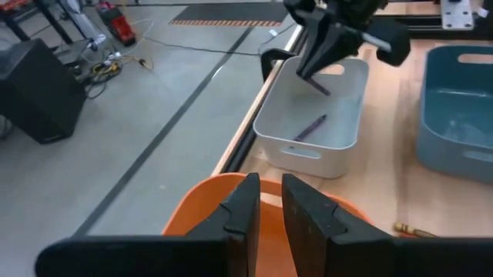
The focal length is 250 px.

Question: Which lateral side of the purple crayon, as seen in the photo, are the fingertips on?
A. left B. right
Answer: A. left

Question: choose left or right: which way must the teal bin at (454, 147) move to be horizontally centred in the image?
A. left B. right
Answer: A. left

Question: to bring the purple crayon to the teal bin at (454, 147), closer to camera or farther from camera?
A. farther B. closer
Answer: B. closer

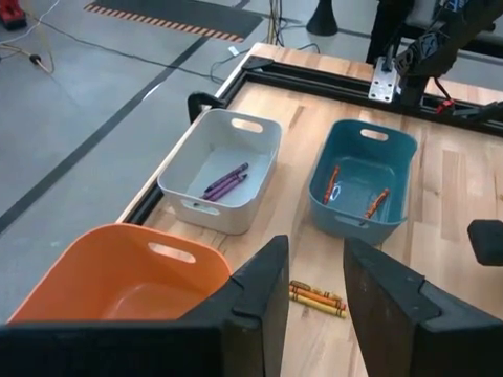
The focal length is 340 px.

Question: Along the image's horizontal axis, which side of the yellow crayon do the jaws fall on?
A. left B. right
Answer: A. left

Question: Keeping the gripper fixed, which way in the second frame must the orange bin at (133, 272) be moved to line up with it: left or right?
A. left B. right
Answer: B. right

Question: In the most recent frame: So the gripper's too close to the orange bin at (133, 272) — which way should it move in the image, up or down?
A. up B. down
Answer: A. up

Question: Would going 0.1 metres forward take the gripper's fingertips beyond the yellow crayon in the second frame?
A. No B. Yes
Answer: A. No

